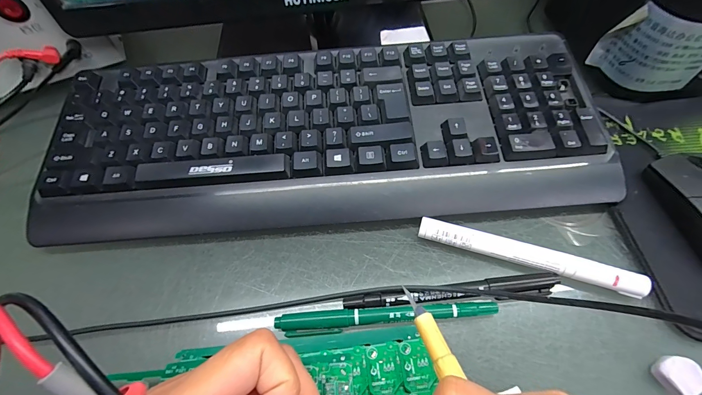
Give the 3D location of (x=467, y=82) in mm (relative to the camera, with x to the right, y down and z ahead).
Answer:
(95, -94, 263)

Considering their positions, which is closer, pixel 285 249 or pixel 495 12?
pixel 285 249

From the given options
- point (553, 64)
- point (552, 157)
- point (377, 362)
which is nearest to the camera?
point (377, 362)

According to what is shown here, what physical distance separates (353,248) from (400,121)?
0.105 m

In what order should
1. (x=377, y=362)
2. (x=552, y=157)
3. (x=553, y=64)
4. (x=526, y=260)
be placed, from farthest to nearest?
(x=553, y=64) > (x=552, y=157) > (x=526, y=260) > (x=377, y=362)

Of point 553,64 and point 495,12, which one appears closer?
point 553,64

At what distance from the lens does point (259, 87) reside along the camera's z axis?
0.270 metres

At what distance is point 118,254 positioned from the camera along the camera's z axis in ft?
0.797

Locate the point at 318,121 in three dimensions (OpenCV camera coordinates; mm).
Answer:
(-25, -59, 252)

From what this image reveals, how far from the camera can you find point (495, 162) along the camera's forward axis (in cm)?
24.1

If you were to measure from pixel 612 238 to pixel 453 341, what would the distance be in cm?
13.9

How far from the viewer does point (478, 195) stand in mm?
237

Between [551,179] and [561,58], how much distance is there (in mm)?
110

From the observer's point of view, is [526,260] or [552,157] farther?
[552,157]

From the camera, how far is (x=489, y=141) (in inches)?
9.48

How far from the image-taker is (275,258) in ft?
0.773

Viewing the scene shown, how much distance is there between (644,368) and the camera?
0.625ft

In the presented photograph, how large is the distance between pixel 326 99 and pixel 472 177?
12.9 cm

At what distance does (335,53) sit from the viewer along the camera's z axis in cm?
28.3

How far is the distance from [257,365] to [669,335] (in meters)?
0.244

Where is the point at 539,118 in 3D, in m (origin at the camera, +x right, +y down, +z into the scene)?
(0.144, -0.060, 0.246)

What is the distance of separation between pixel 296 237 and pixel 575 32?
331mm

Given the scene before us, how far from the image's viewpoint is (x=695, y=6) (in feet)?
0.736
